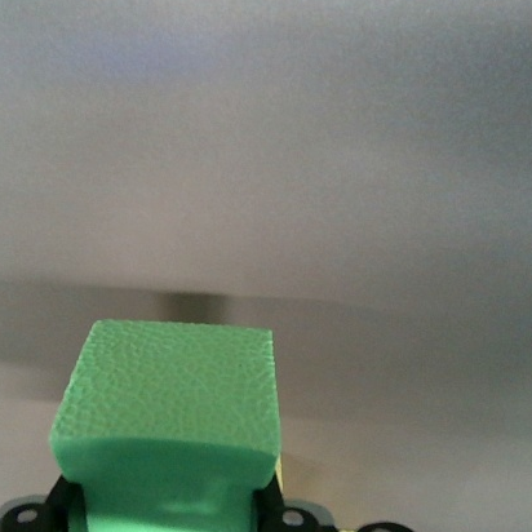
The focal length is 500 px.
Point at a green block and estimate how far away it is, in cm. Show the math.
Position in the image: (167, 430)
Endpoints: (55, 452), (276, 461)
Span in the image = sqrt((276 - 55)^2 + (461 - 452)^2) = 221 px
Real span: about 5.6 cm
Depth = focal length * real span / span in the image = 500 * 5.6 / 221 = 12.7 cm
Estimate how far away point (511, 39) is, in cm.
15.1
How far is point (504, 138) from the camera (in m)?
0.168
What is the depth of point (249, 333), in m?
0.170
